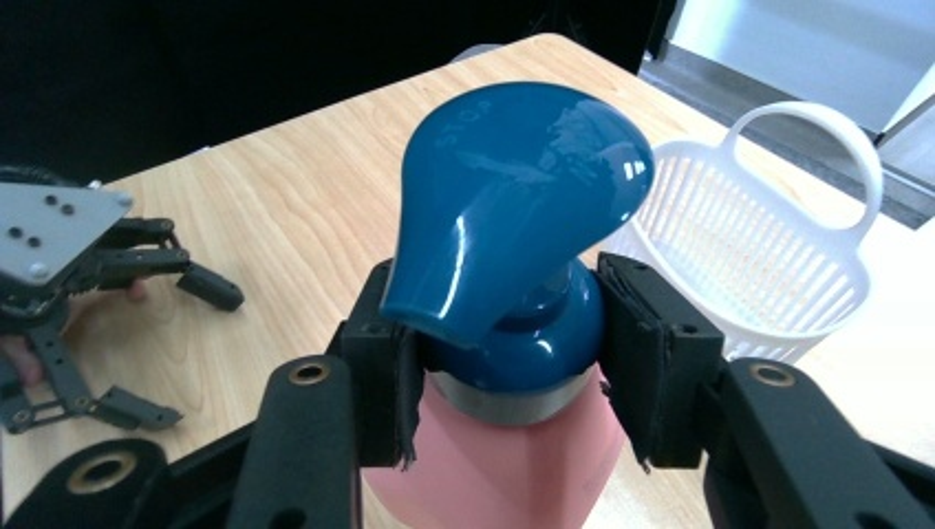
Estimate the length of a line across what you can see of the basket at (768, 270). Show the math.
Actual size ≈ 12.9 cm
Edge pixels: (679, 142), (860, 303)
Apparent size = √((860 - 679)² + (303 - 142)²) = 242 px
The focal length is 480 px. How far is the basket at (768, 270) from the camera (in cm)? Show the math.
Distance from the camera = focal length × actual size / apparent size = 480 × 12.9 / 242 = 25.6 cm
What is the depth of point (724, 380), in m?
0.069
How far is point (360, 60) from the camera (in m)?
1.349
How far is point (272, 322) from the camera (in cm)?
32.4
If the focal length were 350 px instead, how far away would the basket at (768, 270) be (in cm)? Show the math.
Distance from the camera = focal length × actual size / apparent size = 350 × 12.9 / 242 = 18.7 cm
